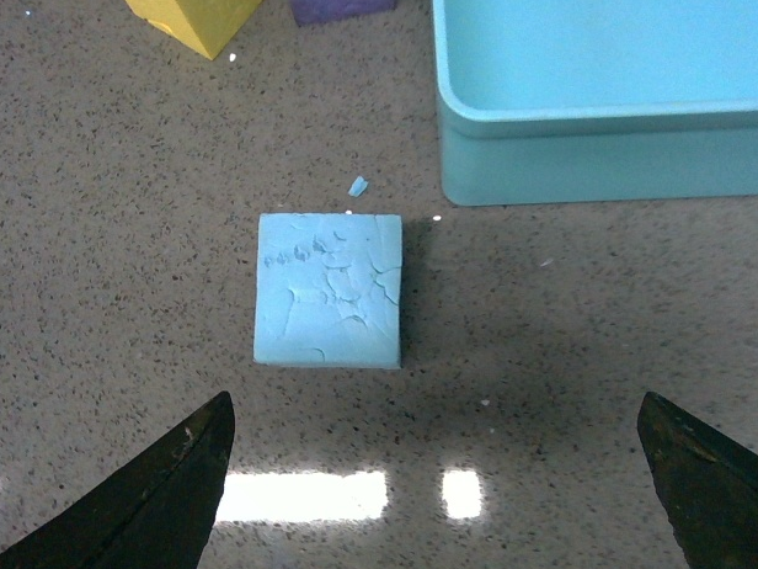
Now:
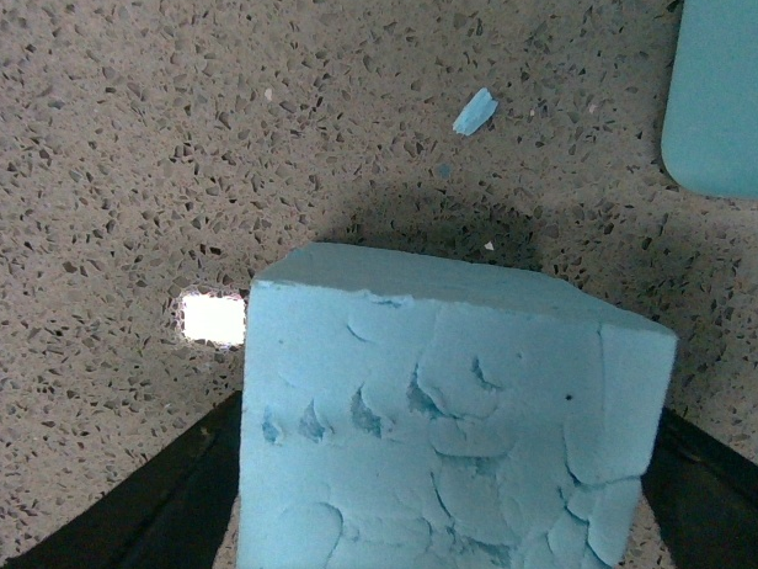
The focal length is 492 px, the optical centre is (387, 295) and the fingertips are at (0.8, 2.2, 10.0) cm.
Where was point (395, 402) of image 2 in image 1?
[309, 248]
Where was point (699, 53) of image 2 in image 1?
[448, 149]
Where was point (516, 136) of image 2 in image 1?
[378, 194]
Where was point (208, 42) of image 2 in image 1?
[242, 174]
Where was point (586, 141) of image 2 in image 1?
[411, 192]
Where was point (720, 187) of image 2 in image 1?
[465, 201]
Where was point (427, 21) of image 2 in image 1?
[334, 155]
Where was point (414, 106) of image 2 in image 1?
[331, 188]
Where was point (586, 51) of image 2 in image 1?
[404, 157]
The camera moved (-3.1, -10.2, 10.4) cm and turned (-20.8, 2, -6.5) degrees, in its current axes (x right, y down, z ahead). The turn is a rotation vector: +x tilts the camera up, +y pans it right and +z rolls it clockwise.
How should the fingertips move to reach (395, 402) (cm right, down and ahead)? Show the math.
In image 1: (309, 248)
Lens distortion: small
Without the rotation = (309, 248) rotated by (20.8, -2, 6.5) degrees = (299, 40)
Parallax in y = 40 − 402 = -362 px
Pixels from centre = 40 − 295 = -255 px
Depth = (focal length × move down − pixels from centre × move ahead) ÷ parallax = (492 × (-10.2) − (-255) × 10.4) ÷ (-362) = (-5018.4 − (-2652)) ÷ (-362) = -2366.4 ÷ (-362) = 6.5 cm
Right of the camera = (x − centre x) × depth ÷ focal length = (395 − 387) × 6.5 ÷ 492 = 0.1 cm
Down from the camera = (y − centre y) × depth ÷ focal length = (402 − 295) × 6.5 ÷ 492 = 1.4 cm
From the fingertips = (right, down, depth) − fingertips = (0.1, 1.4, 6.5) − (0.8, 2.2, 10.0) = (-0.7, -0.8, -3.5) cm
Would the fingertips close on that exact spot? no
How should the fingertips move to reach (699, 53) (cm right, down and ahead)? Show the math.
In image 1: (448, 149)
Lens distortion: small
Without the rotation = (448, 149) rotated by (20.8, -2, 6.5) degrees = (472, -69)
Parallax in x = 472 − 699 = -227 px
Pixels from centre = 472 − 387 = 85 px
Depth = (focal length × move right − pixels from centre × move ahead) ÷ parallax = (492 × (-3.1) − 85 × 10.4) ÷ (-227) = (-1525.2 − 884) ÷ (-227) = -2409.2 ÷ (-227) = 10.6 cm
Right of the camera = (x − centre x) × depth ÷ focal length = (699 − 387) × 10.6 ÷ 492 = 6.7 cm
Down from the camera = (y − centre y) × depth ÷ focal length = (53 − 295) × 10.6 ÷ 492 = -5.2 cm
From the fingertips = (right, down, depth) − fingertips = (6.7, -5.2, 10.6) − (0.8, 2.2, 10.0) = (5.9, -7.4, 0.6) cm
Would the fingertips close on that exact spot? no
